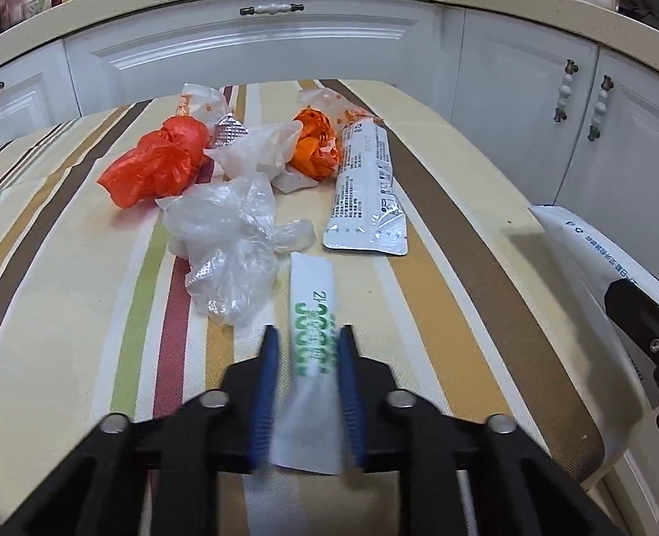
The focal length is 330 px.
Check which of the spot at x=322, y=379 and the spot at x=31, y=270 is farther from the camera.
The spot at x=31, y=270
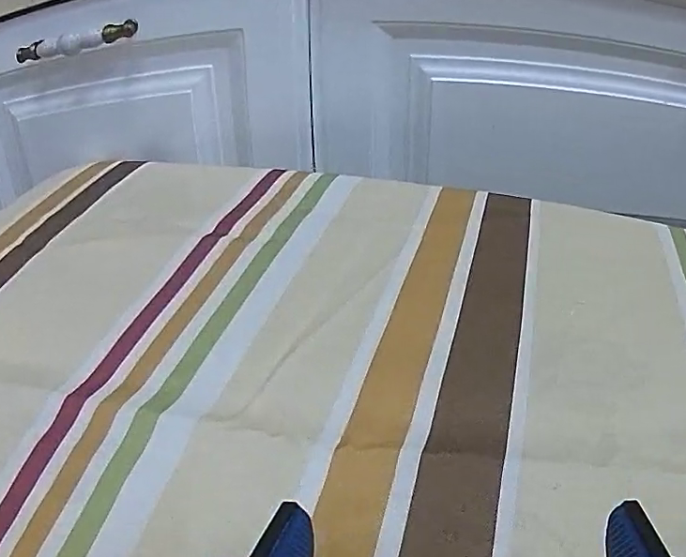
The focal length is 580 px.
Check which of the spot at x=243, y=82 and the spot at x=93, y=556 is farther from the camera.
The spot at x=243, y=82
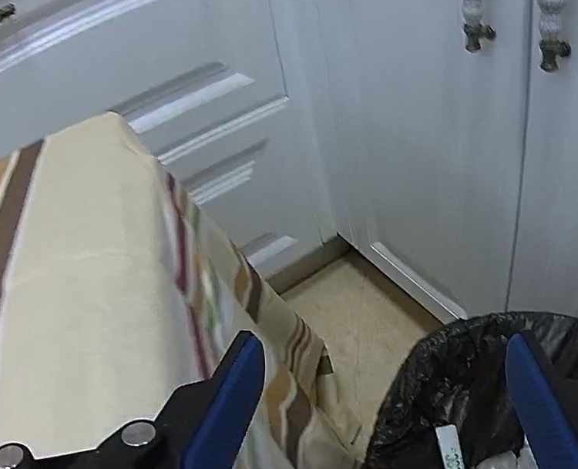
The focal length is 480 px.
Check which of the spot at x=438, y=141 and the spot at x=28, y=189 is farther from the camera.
The spot at x=438, y=141
